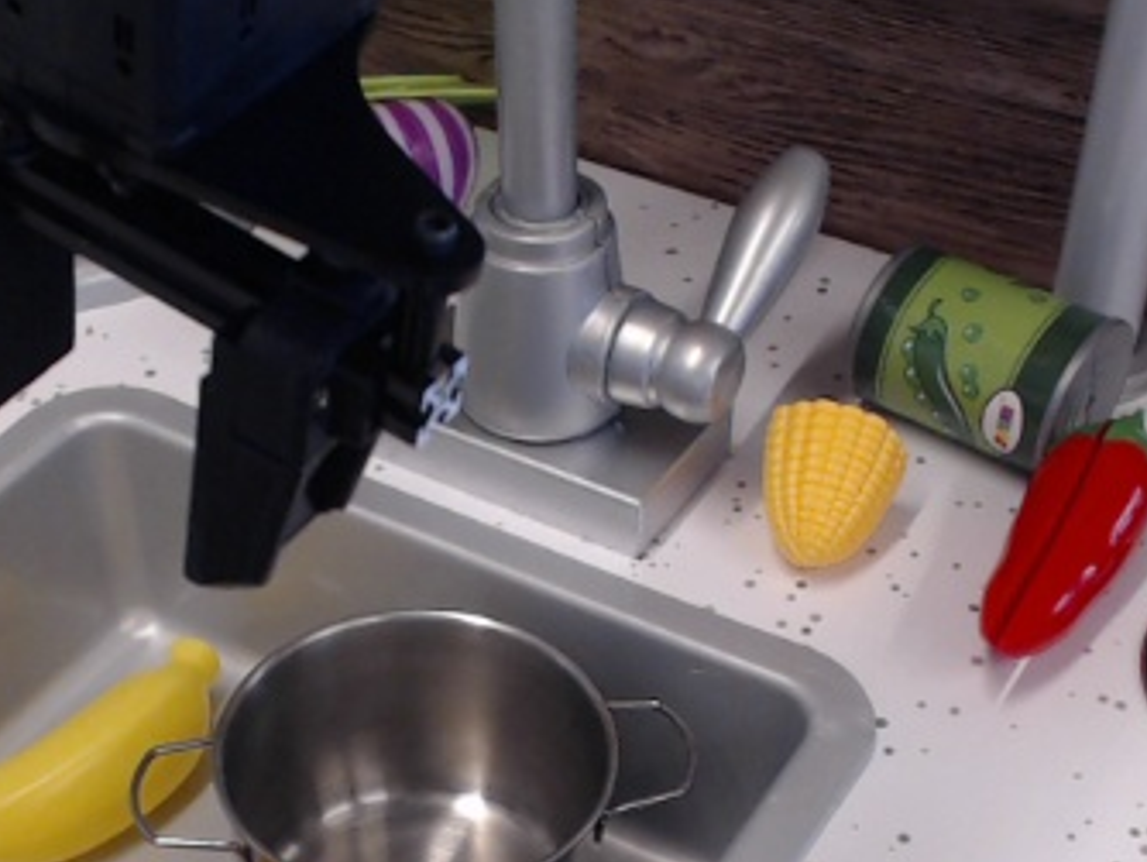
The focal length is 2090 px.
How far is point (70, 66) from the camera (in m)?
0.249
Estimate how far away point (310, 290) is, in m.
0.259
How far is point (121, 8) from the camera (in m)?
0.239
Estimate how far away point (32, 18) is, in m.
0.247
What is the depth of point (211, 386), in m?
0.267
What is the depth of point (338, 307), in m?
0.259
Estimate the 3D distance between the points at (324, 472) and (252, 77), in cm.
6.2
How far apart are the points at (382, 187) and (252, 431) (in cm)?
3.5
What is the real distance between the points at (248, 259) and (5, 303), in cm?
5.3
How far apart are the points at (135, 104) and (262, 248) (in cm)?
3.0
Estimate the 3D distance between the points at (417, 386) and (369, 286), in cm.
1.4
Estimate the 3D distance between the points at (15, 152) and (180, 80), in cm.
4.3
